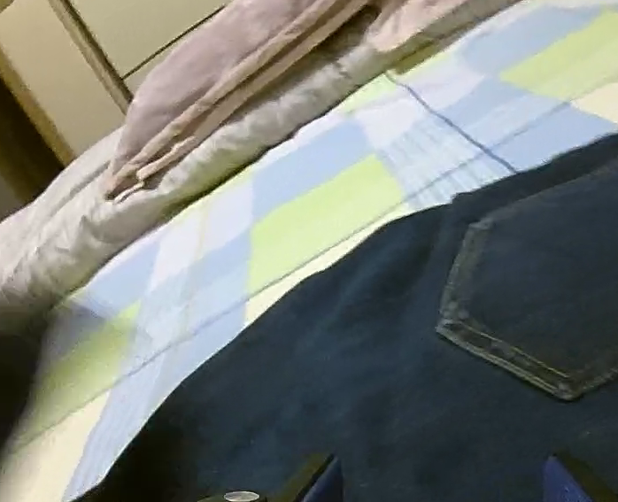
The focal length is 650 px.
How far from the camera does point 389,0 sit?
3.073 feet

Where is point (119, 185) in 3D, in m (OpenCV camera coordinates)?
(-0.309, -0.108, 1.042)

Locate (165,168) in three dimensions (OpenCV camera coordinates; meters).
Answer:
(-0.228, -0.130, 1.023)

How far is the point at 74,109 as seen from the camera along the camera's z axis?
104.45 inches

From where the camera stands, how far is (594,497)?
91 mm

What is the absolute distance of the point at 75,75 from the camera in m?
2.612

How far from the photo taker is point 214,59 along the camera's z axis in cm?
100.9

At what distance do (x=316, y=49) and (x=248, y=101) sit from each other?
129mm

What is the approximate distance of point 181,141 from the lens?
101.7 cm

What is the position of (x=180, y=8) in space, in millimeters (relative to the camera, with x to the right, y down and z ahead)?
(-562, -1009, 2615)

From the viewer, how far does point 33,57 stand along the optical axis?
2.564 metres

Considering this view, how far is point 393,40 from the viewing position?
0.914 m

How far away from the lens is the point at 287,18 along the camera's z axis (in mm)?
964

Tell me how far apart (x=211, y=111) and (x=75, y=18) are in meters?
2.030
